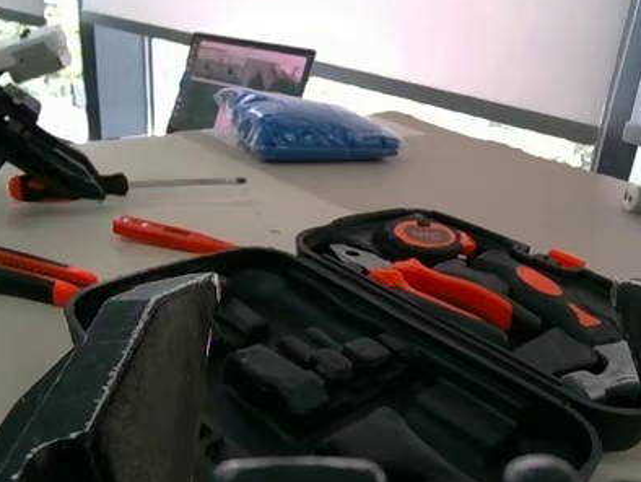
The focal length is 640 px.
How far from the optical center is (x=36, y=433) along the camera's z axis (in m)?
0.059

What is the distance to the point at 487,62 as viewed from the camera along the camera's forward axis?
986 mm

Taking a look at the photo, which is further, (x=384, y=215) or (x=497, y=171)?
(x=497, y=171)

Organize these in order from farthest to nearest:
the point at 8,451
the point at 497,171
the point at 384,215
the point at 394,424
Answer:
the point at 497,171
the point at 384,215
the point at 394,424
the point at 8,451

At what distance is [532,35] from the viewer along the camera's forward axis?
0.931m

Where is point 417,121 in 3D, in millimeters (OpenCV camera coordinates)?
(156, -190, 1020)

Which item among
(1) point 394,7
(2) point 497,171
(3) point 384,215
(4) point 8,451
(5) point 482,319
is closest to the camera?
(4) point 8,451

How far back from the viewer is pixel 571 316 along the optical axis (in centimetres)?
35.1

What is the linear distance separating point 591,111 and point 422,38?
310 millimetres

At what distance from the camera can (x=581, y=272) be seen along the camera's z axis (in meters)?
0.405

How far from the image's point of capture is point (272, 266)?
1.314 ft

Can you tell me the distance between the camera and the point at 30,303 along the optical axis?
385 mm

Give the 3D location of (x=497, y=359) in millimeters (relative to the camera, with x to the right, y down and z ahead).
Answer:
(86, 57, 304)

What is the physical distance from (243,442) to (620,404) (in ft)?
0.589

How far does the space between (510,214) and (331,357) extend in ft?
1.196

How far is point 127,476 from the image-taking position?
6.4 centimetres

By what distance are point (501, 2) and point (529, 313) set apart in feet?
2.428

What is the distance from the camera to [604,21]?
86.3 centimetres

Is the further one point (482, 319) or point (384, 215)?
point (384, 215)

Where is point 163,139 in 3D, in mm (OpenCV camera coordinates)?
(-186, -122, 794)

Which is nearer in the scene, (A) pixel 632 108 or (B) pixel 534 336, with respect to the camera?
(B) pixel 534 336

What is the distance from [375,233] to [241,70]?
2.391 ft

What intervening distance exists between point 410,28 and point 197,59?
14.69 inches
